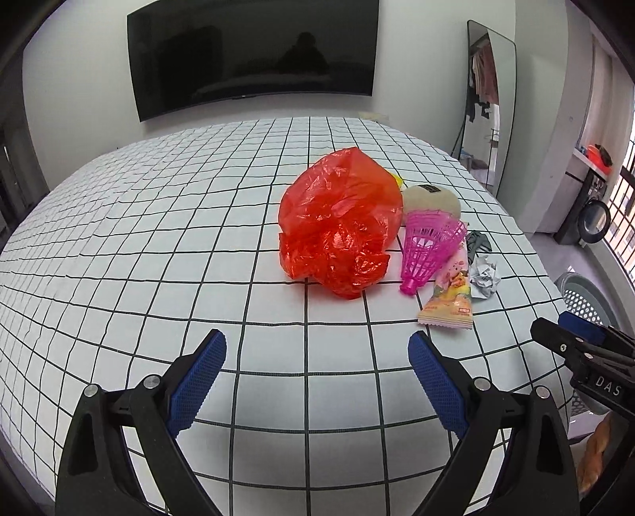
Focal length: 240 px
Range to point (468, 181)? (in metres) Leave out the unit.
0.356
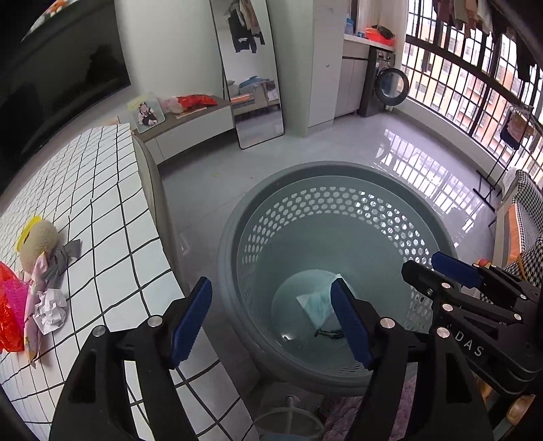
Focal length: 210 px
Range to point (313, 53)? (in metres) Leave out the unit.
1.005
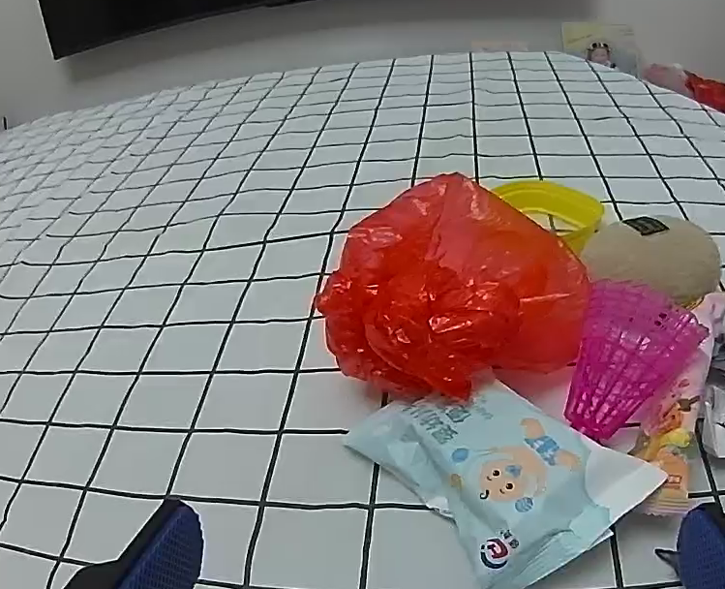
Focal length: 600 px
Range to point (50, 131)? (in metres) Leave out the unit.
0.737
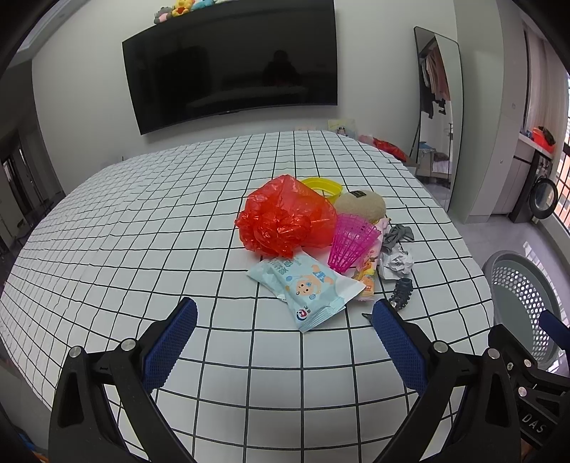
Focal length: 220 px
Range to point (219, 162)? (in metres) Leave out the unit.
0.512
